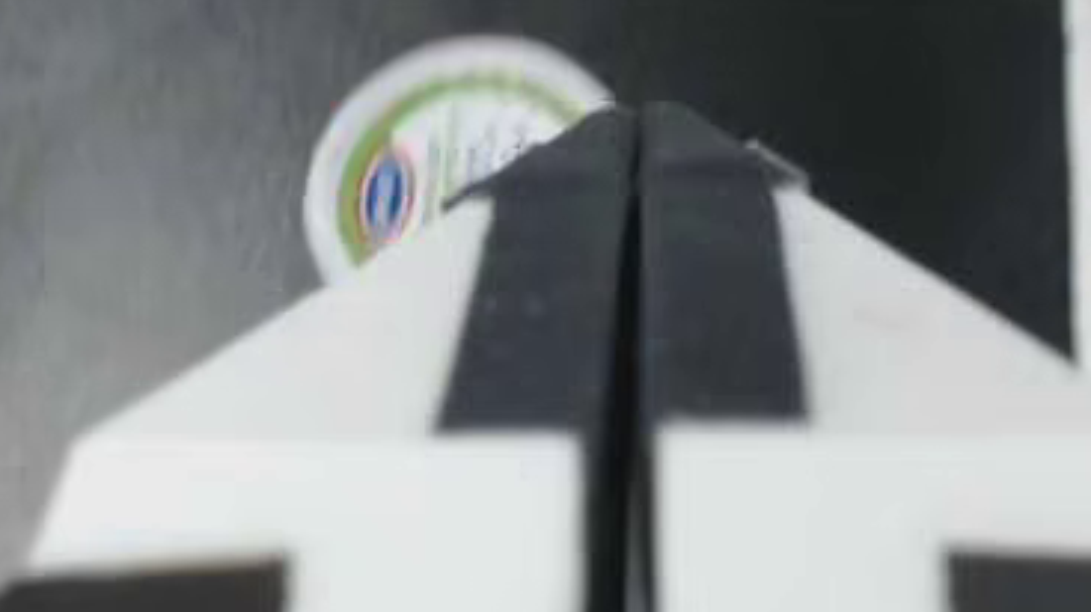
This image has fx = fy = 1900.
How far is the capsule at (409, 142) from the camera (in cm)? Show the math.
Physical size ≈ 4.6 cm
Endpoints: (305, 212), (552, 47)
Size in pixels = sqrt((552 - 305)^2 + (212 - 47)^2) = 297 px
Distance from the camera = focal length * physical size / size in pixels = 1900 * 4.6 / 297 = 29.4 cm
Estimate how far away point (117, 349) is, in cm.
32.1
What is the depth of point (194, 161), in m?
0.336
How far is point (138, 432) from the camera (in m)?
0.073
